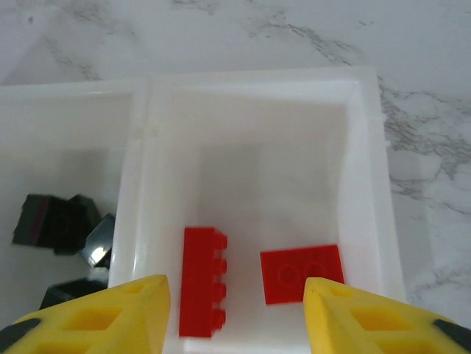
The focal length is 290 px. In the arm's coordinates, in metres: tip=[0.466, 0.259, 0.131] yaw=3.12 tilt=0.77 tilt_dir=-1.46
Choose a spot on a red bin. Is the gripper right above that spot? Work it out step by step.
Red bin: at (364, 169)
Going straight down, the gripper lands at: (257, 284)
Error right in the picture ≈ 0.058 m
Error up in the picture ≈ 0.055 m
Picture right, in the arm's axes = (cos(yaw), sin(yaw)) = (cos(3.12), sin(3.12)) = (-1.000, 0.022)
Picture up, in the arm's axes = (-sin(yaw), cos(yaw)) = (-0.022, -1.000)
Move = error right * picture right + error up * picture up = 0.058 * (-1.000, 0.022) + 0.055 * (-0.022, -1.000) = (-0.059, -0.054) m
New position = tip + move = (0.466, 0.259) + (-0.059, -0.054) = (0.407, 0.205) m
Length of the move = sqrt((-0.059)^2 + (-0.054)^2) = 0.080 m
Lined up (within 0.02 m)? 0.080 >= 0.02, so no
